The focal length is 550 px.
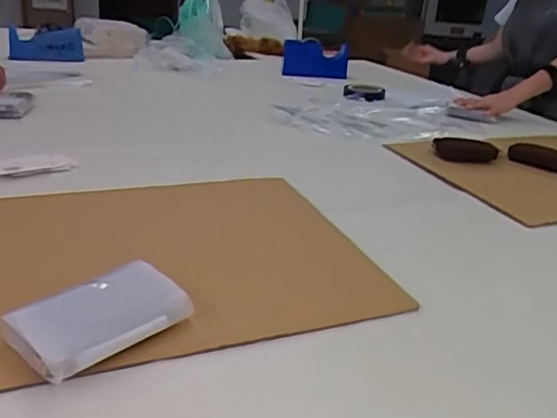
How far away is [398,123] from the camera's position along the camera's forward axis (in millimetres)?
1216

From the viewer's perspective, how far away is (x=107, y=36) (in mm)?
1675

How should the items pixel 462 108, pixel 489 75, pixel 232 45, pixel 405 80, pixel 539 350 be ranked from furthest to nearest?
pixel 232 45 > pixel 489 75 > pixel 405 80 > pixel 462 108 > pixel 539 350

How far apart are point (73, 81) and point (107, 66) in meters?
0.414

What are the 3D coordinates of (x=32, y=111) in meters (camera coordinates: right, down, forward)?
(-0.453, -0.179, 1.017)

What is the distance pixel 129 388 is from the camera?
459mm

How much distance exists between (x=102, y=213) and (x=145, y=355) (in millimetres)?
330

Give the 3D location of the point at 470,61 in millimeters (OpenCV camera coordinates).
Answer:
(609, -468, 1754)

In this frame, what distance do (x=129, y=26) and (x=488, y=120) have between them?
103.3cm

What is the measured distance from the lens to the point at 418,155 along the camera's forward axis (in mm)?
1003

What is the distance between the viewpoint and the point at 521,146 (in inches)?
41.99

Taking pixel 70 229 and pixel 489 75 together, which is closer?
pixel 70 229

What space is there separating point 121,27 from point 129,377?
1.387m

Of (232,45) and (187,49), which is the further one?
(232,45)

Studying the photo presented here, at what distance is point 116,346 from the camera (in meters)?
0.464

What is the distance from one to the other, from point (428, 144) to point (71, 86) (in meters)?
0.803

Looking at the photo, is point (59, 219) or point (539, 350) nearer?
point (539, 350)

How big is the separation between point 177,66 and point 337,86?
0.453m

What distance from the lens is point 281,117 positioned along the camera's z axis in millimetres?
1118

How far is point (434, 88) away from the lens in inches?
57.03

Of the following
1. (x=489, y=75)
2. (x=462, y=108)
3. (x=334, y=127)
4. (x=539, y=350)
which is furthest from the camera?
(x=489, y=75)

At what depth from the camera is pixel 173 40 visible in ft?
5.119

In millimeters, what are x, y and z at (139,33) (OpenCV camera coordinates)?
(-413, -521, 1646)
